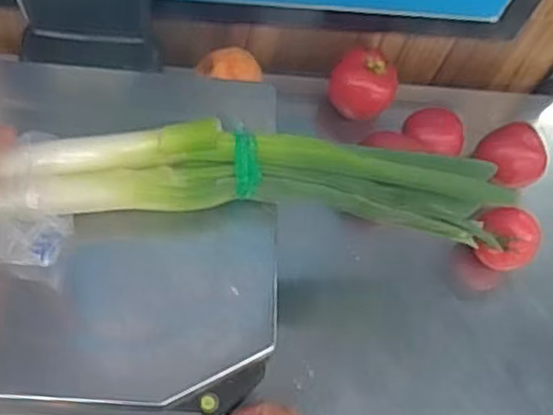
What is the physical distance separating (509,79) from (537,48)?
5.2cm

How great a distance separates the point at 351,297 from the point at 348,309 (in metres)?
0.01

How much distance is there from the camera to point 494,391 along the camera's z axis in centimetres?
68.6

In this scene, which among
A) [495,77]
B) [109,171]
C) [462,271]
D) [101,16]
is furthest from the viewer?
[495,77]

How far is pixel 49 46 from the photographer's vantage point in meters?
0.69

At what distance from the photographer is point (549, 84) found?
2.876 ft

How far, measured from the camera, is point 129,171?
0.52 metres

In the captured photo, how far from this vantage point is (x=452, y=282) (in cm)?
73.0

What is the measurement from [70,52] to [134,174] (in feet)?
0.79

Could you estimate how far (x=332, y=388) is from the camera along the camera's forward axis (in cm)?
65.7

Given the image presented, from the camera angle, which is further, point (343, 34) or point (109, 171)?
point (343, 34)

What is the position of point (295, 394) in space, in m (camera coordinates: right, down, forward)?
(0.017, 0.182, 0.647)

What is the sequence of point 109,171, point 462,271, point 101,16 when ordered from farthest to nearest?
point 462,271 → point 101,16 → point 109,171

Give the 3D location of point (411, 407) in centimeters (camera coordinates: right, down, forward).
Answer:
(13.0, 19.7, 66.6)

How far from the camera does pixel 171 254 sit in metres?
0.54

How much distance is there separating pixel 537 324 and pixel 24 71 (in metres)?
0.58

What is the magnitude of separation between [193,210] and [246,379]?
0.14 meters

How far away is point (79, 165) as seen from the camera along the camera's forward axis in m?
0.50

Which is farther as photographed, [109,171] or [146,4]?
[146,4]

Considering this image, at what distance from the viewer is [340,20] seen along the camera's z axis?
80.2 centimetres

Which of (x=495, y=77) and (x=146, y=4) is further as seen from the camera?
(x=495, y=77)

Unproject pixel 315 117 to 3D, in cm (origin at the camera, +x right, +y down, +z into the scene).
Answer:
(4.3, -10.2, 81.2)

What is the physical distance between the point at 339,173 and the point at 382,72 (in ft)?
0.80
